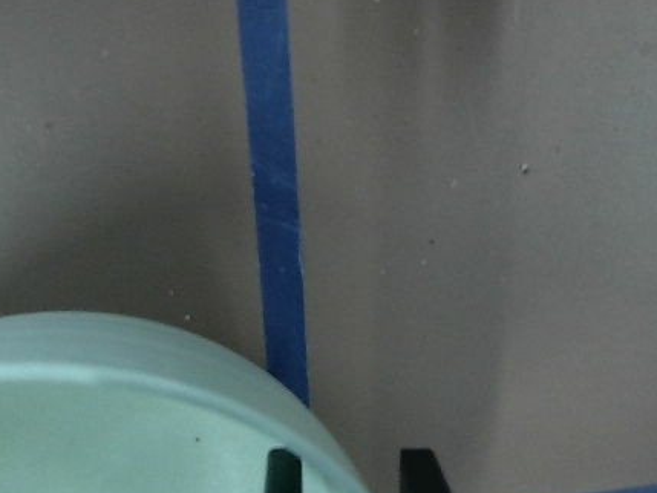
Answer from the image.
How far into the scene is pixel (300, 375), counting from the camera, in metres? 0.17 metres.
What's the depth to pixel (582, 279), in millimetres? 177 millimetres.
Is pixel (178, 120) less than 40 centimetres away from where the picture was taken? Yes.
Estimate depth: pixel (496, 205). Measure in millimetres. 165 millimetres.
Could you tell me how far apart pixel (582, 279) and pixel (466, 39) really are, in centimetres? 7 centimetres.
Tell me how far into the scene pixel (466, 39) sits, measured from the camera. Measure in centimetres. 15 centimetres.
